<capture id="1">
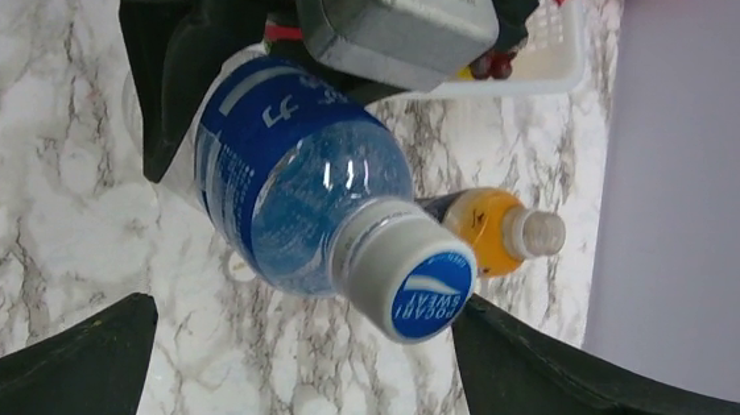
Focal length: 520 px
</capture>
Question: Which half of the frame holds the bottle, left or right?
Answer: right

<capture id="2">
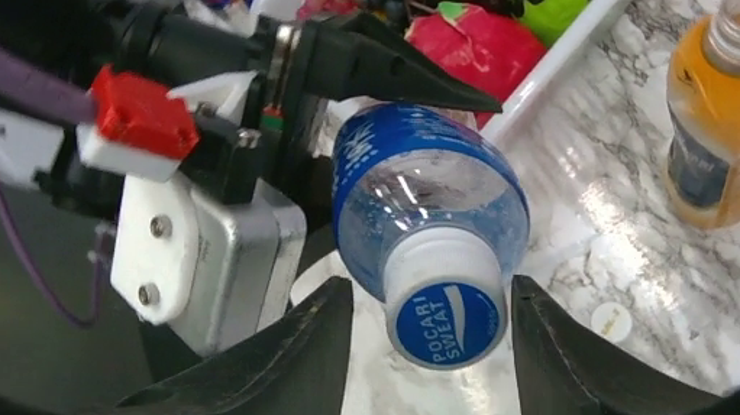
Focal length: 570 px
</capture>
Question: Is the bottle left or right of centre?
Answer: right

